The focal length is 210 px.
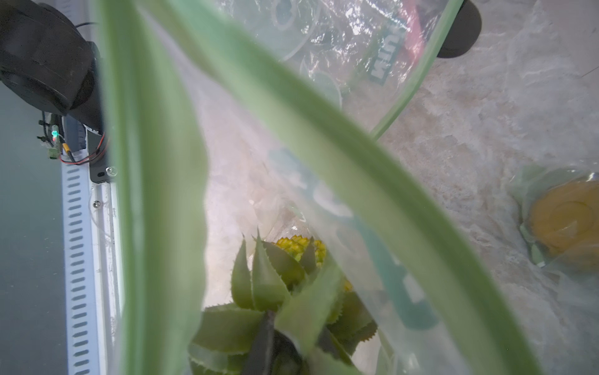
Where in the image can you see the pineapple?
(299, 247)

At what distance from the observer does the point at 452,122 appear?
0.34m

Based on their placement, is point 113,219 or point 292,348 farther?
point 113,219

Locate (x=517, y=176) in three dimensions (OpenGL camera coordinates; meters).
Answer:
(0.350, 0.033, -0.322)

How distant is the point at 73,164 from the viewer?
0.32 metres

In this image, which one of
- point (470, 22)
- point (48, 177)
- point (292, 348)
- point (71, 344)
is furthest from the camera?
point (470, 22)

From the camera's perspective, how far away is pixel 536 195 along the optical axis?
31.6cm

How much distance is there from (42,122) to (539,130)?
76.9cm

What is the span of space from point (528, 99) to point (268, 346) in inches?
20.79

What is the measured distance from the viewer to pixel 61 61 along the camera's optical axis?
0.24 metres

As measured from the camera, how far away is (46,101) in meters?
0.24

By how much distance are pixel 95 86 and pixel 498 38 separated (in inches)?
25.54

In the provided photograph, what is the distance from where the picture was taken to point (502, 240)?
0.30 m

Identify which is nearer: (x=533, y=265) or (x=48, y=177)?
(x=533, y=265)

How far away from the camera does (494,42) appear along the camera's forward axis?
0.37m

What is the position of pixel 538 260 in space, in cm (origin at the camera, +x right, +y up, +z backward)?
(35.3, -8.0, -29.7)

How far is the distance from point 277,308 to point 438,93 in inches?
16.58

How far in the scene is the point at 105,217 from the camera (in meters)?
0.32
